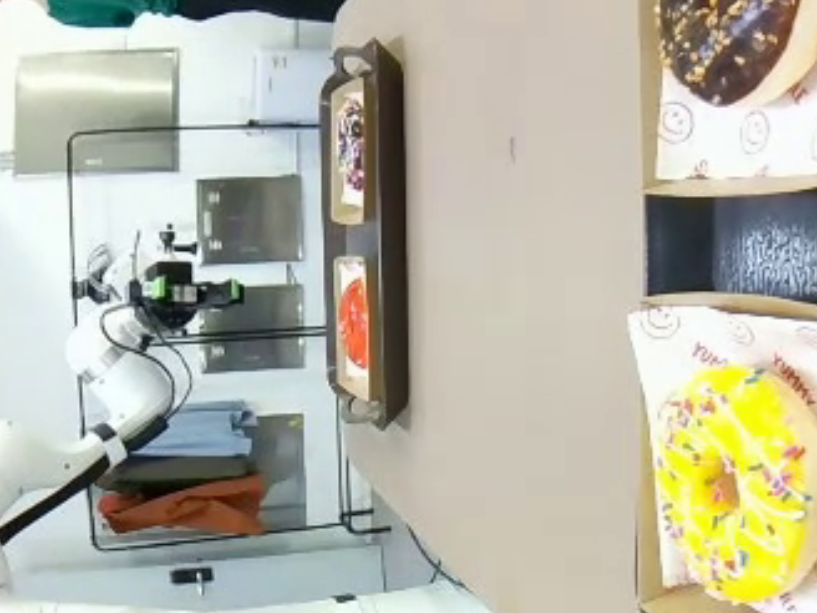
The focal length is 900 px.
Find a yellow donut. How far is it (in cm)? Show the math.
Position in the image: (746, 482)
Edge pixels: (726, 366), (765, 600)
Apparent span = √((765 − 726)² + (600 − 366)²) = 237 px
True span ≈ 9.0 cm
Distance = focal length × true span / apparent span = 900 × 9.0 / 237 = 34.2 cm
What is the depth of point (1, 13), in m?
3.75
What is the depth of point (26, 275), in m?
4.03
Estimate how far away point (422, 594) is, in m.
1.09
